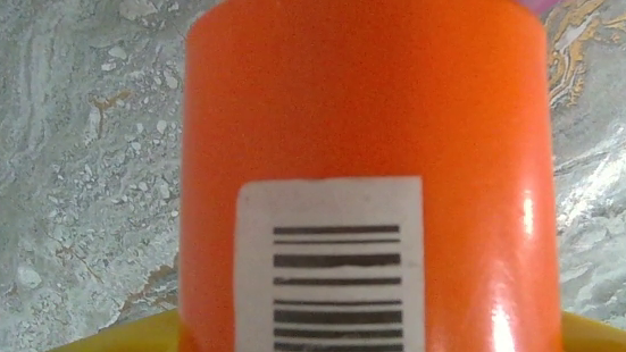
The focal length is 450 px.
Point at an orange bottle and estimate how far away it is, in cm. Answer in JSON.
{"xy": [367, 165], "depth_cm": 5.6}
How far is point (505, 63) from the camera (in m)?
0.062
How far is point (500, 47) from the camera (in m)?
0.061
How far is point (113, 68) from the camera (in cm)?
13.1
